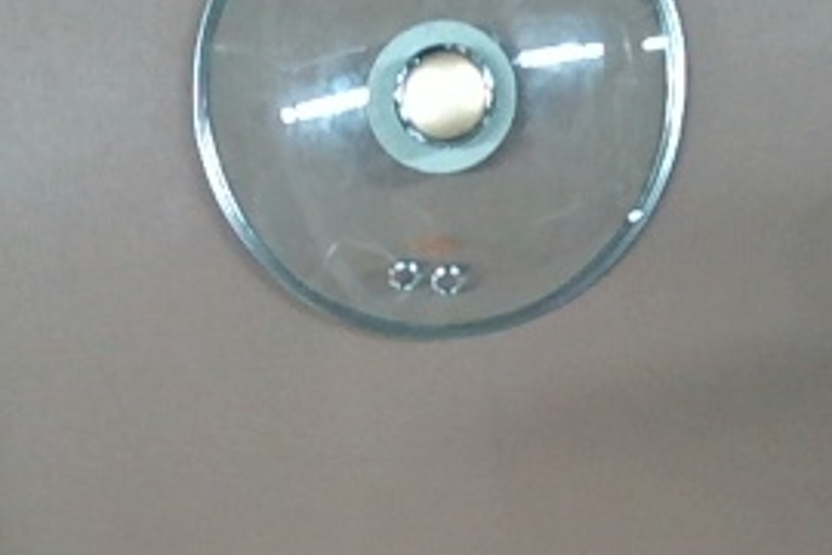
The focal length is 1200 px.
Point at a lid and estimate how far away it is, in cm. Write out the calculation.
Pixel: (442, 41)
Edges: (195, 86), (682, 86)
Size in the image = 682 - 195 = 487 px
Actual size ≈ 23.8 cm
Depth = focal length × actual size / size in the image = 1200 × 23.8 / 487 = 58.6 cm
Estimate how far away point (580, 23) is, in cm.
57.9
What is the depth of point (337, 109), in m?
0.588
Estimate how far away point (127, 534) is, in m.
0.633
